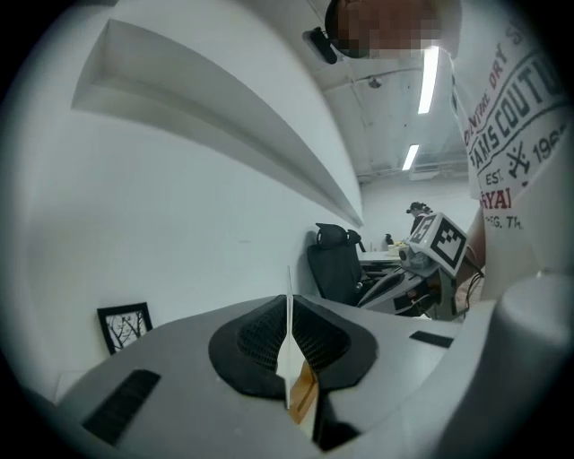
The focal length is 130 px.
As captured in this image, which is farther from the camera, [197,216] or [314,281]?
[314,281]

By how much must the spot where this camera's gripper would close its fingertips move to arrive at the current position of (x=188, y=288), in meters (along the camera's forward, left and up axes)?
(0.164, 0.253, -0.092)

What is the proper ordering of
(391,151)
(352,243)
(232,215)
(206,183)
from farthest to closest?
1. (391,151)
2. (352,243)
3. (232,215)
4. (206,183)

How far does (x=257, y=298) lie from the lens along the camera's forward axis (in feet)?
1.509

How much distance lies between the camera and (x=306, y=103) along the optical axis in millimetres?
676

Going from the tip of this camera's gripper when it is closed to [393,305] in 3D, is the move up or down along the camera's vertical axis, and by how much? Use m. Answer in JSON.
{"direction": "down", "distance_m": 0.048}

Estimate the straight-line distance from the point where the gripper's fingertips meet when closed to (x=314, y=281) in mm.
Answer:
841

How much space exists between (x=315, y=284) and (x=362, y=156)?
11.769 ft

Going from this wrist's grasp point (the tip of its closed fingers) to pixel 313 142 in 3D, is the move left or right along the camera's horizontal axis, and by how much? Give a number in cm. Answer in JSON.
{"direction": "right", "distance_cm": 12.7}

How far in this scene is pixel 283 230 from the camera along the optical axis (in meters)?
0.640

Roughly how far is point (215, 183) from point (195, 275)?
266 millimetres

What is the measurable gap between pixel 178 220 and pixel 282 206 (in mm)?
455

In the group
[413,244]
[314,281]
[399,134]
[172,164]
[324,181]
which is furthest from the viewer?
[399,134]

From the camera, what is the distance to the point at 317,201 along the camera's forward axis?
3.482 feet

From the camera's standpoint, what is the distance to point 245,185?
1.521 ft

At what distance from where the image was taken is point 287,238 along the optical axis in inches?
25.93

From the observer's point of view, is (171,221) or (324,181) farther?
(324,181)

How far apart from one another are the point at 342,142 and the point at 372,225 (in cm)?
303.4

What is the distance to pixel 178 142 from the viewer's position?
266mm

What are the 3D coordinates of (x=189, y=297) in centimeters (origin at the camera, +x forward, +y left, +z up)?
(27.1, 24.3, -16.8)

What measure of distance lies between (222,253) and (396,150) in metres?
4.163

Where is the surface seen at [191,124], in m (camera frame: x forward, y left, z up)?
(0.288, 0.285, 0.311)

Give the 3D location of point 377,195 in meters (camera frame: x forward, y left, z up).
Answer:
(3.988, -2.969, 1.118)

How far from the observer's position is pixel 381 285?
0.190m

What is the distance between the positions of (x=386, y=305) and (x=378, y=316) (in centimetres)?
12.8

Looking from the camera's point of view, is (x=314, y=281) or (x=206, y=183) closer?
(x=206, y=183)

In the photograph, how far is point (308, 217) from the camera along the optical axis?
35.12 inches
